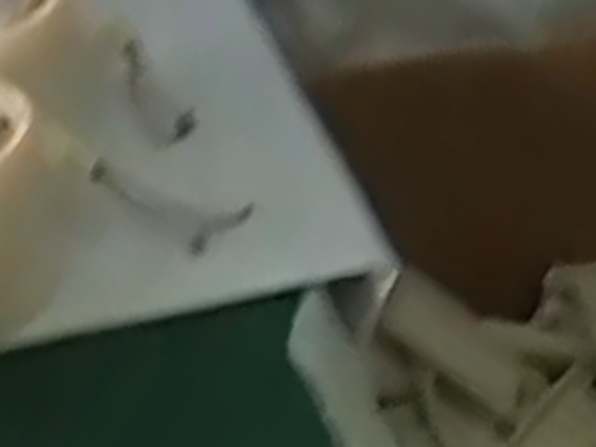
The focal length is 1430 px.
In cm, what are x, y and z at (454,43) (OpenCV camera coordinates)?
(8.0, -9.2, 74.2)

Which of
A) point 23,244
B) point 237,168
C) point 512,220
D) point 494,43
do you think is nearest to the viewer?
point 23,244

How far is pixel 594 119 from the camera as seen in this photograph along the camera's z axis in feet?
2.59

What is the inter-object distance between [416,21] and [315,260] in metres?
0.33

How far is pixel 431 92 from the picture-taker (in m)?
0.78

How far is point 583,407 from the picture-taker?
72.5cm

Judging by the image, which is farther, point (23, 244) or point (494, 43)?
point (494, 43)

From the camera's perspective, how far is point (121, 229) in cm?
41.9

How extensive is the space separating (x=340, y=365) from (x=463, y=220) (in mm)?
481

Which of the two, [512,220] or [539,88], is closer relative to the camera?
[539,88]

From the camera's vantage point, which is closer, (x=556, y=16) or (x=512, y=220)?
(x=556, y=16)

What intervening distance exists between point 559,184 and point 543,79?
9.8cm

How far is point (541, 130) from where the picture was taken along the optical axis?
31.47 inches

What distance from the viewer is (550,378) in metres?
0.77

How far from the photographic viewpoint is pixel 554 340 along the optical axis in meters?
0.77

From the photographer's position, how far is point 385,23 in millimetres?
734

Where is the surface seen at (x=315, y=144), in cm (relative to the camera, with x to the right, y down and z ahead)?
(0.6, -2.6, 46.9)

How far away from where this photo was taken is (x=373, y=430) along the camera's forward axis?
37.8cm

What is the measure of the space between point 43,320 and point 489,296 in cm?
54.7

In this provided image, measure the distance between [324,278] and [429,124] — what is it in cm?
38.8

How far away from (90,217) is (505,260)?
1.669ft

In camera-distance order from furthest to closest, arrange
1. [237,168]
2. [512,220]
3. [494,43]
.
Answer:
1. [512,220]
2. [494,43]
3. [237,168]

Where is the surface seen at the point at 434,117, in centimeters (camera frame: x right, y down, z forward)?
(7.6, -5.9, 79.8)
